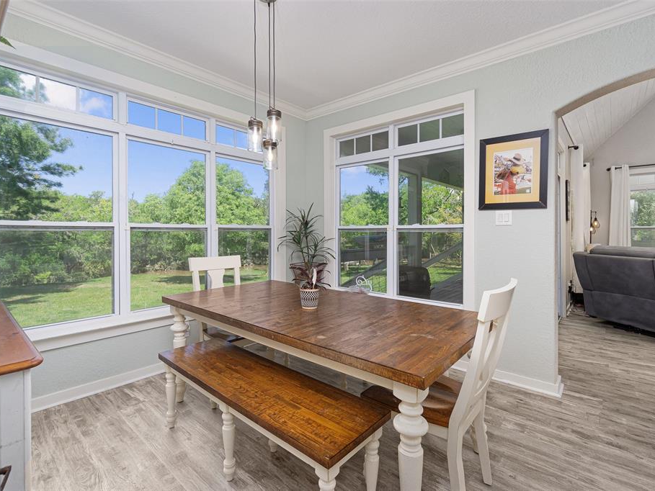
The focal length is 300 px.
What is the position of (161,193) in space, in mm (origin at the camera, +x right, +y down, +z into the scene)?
(-1597, -503, 2979)

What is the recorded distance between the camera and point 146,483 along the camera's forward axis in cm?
156

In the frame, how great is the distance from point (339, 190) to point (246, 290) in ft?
6.66

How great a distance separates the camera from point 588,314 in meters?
4.31

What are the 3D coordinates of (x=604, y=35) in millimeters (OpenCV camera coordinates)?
(2045, -1550, 2194)

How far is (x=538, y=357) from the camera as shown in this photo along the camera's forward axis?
97.8 inches

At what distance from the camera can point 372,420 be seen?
4.05 feet

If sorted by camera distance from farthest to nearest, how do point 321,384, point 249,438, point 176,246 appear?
point 176,246 → point 249,438 → point 321,384

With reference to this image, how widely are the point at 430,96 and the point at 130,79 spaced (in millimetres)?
2781

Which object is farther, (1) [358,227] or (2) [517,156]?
(1) [358,227]

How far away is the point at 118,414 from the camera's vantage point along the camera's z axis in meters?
2.19

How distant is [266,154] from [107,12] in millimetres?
1682

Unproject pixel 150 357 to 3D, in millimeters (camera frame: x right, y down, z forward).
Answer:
(-1606, 1023, 2825)

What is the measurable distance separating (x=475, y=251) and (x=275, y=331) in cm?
215

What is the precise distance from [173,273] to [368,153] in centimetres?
255

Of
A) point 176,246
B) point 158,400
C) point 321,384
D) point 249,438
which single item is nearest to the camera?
point 321,384

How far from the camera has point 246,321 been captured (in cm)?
164

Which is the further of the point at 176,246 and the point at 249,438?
the point at 176,246

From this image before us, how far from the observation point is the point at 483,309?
110 centimetres

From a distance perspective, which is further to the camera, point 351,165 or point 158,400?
point 351,165

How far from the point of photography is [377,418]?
1255 mm

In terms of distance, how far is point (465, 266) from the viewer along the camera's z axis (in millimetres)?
2882

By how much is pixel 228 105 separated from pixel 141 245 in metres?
1.74
